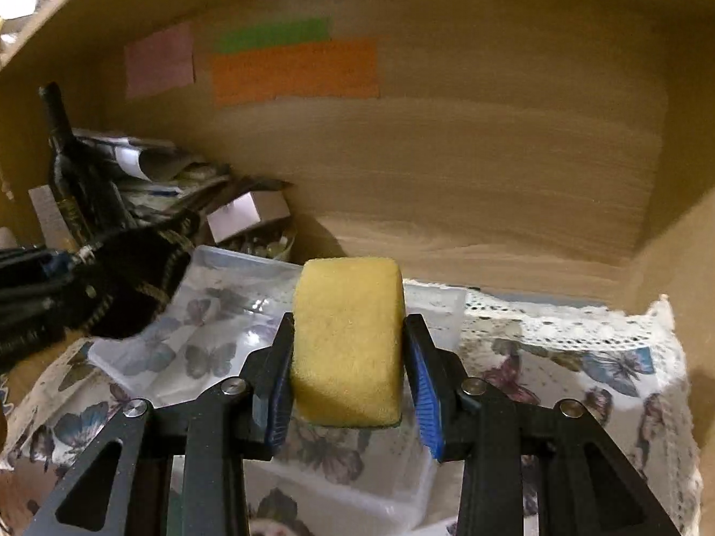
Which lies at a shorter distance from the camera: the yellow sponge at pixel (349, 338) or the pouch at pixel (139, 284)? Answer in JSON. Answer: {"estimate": "yellow sponge"}
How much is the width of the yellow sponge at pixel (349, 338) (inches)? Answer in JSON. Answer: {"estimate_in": 1.4}
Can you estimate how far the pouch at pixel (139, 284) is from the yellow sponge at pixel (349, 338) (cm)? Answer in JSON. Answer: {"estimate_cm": 12.7}
